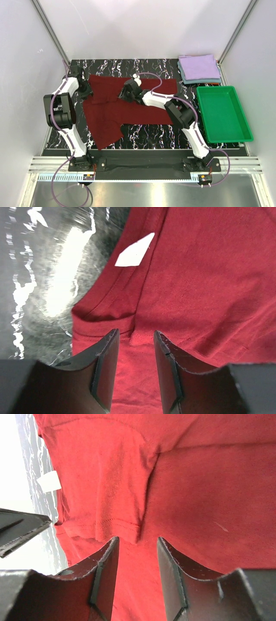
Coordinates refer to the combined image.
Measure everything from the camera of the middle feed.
Q1. Which object lies further away from the lens, the white neck label near (135,250) or pixel (157,387)?
A1. pixel (157,387)

Q2. Need the closer of pixel (239,406) and pixel (121,323) to the camera.
A2. pixel (239,406)

Q3. I'd like the distance from the camera to pixel (127,385). [cm] Number only.
A3. 24.1

Q4. How far off is pixel (2,369) from whoever took this picture? [cm] Number only.
A4. 3.3

Q5. Find the depth of pixel (133,229). [cm] Number only.
A5. 14.1

Q6. the depth at pixel (223,269)? [cm] Number only.
A6. 17.3

Q7. What's the spatial distance between pixel (2,369) and the white neck label near (135,250)? [cm] Number only.
A7. 13.6

